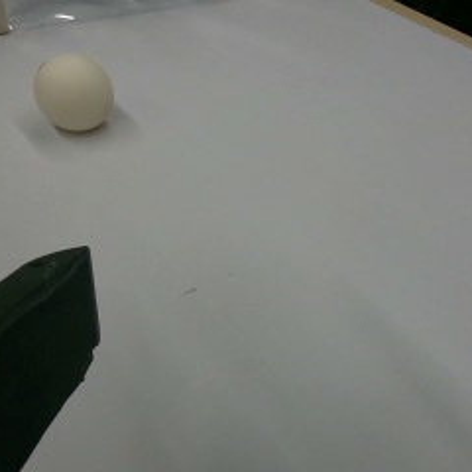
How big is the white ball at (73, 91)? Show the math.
Real size ≈ 3.8 cm
Edge pixels: (73, 56), (73, 130)
Apparent size = 130 - 56 = 74 px
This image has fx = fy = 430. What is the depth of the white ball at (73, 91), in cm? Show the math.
Distance = focal length · real size / apparent size = 430 · 3.8 / 74 = 22.1 cm
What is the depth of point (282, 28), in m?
0.379
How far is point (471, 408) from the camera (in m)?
0.157
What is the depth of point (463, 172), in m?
0.262
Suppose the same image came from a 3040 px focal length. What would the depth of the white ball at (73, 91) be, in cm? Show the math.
Distance = focal length · real size / apparent size = 3040 · 3.8 / 74 = 156.1 cm
